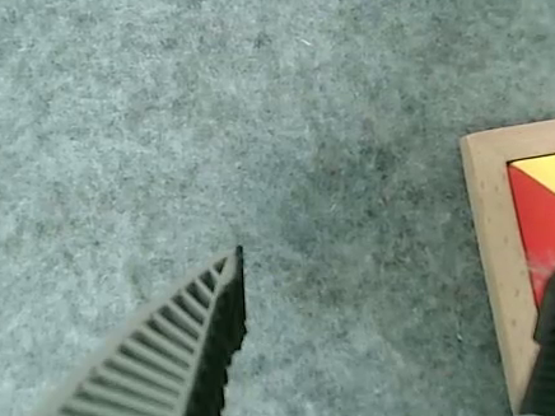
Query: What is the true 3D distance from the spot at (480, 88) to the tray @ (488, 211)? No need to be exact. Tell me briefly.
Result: They're about 0.04 m apart.
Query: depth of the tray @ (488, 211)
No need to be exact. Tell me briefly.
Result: About 0.15 m from the camera.
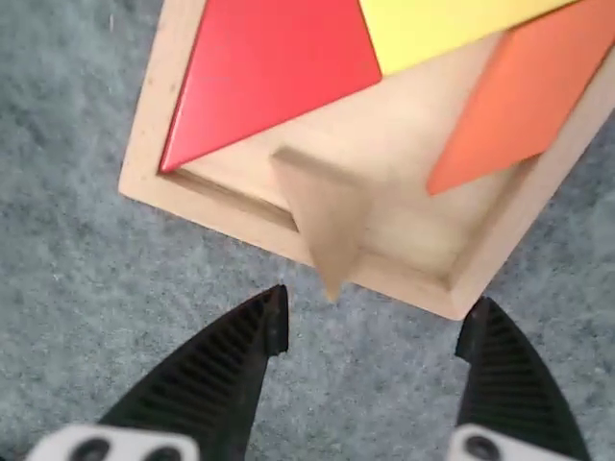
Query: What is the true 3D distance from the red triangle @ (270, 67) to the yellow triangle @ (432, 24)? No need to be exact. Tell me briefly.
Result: They're about 0.04 m apart.
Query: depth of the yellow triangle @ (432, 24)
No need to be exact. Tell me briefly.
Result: About 0.12 m from the camera.
